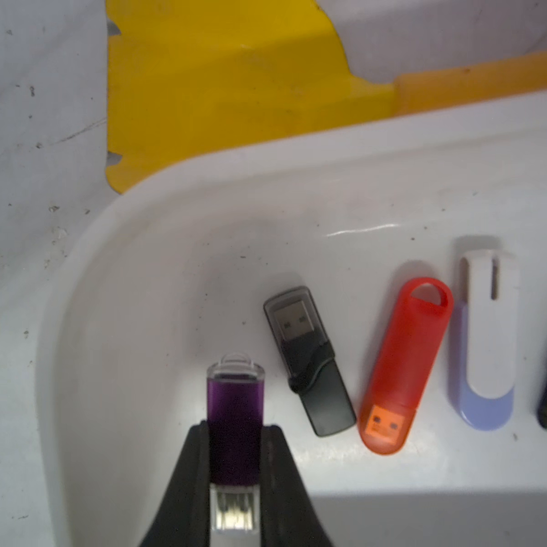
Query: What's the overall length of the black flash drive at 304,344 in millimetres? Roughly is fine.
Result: Approx. 56 millimetres.
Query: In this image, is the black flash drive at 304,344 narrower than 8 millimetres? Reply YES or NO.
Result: NO.
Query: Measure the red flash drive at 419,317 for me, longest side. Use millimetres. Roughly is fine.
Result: Approx. 65 millimetres.
